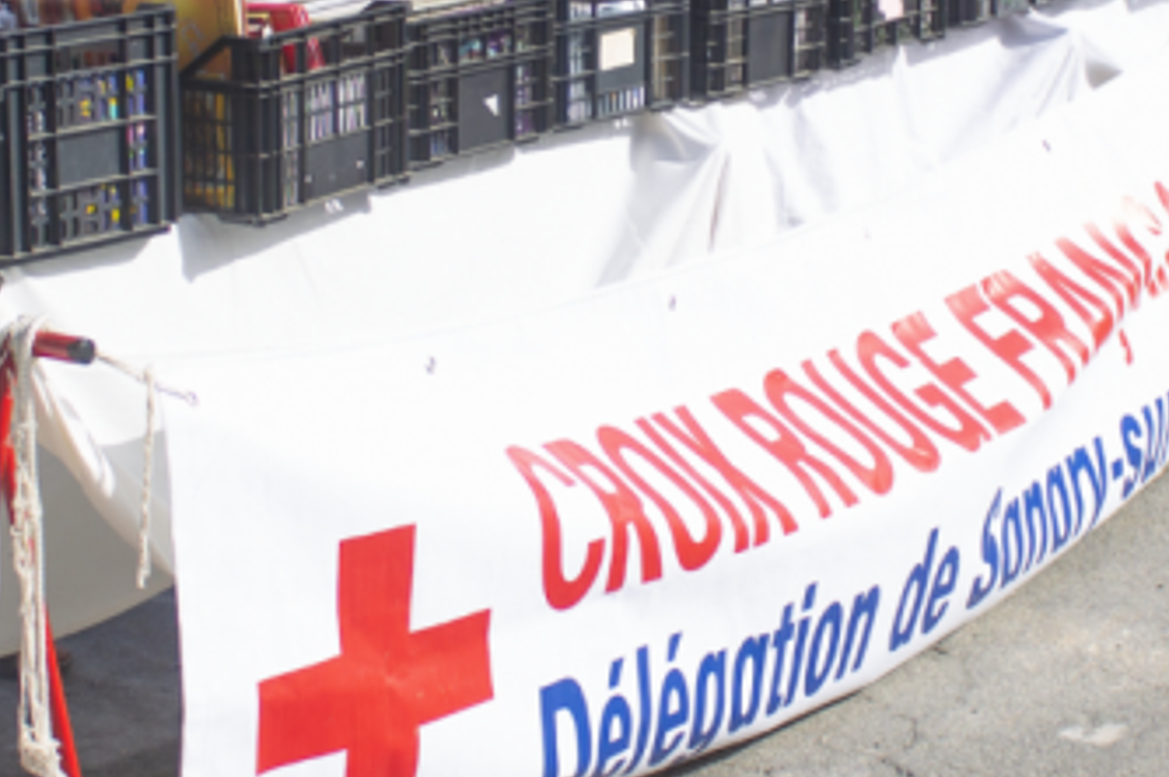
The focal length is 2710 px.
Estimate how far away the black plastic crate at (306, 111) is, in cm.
362.9
